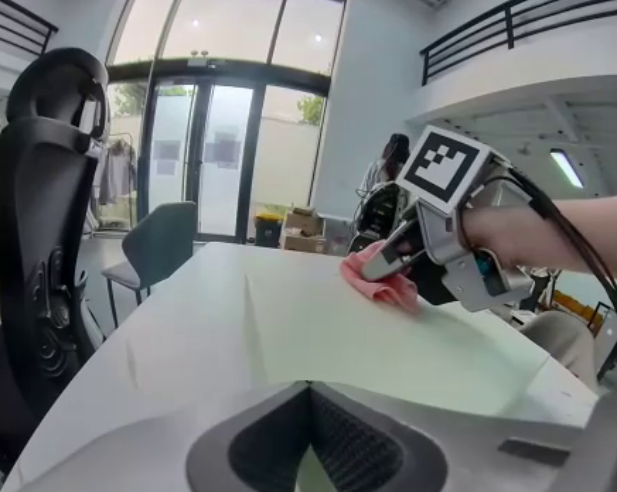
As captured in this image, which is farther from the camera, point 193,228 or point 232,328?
point 193,228

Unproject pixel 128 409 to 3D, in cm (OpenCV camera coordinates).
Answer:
(-14.0, 11.9, 10.4)

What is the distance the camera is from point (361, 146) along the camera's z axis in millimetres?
3011

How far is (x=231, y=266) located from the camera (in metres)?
0.425

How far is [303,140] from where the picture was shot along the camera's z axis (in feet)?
10.323

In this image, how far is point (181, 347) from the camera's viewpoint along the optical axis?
0.186 meters

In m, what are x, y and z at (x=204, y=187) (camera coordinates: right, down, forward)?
(-1.532, -0.904, 3.015)

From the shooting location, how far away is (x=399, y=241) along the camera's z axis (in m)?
0.214

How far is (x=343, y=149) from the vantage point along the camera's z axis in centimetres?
299.1

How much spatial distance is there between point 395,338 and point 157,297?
34.3 centimetres

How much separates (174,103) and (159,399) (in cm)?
378.3

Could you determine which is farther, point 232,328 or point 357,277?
point 357,277

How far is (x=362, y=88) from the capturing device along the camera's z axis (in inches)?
110.39

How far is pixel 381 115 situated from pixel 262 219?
2.334 m

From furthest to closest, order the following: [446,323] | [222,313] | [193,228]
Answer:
[193,228] → [446,323] → [222,313]

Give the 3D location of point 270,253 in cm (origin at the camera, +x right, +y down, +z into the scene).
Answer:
(-9.9, 2.0, 56.2)

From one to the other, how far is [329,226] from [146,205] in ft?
9.054

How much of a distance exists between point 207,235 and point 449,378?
3.473 meters

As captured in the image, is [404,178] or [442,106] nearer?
[404,178]

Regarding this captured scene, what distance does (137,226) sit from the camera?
773 millimetres

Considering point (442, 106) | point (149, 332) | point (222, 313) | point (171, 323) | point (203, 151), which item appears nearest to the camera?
point (149, 332)

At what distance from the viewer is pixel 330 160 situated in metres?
3.005

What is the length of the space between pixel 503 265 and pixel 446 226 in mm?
67
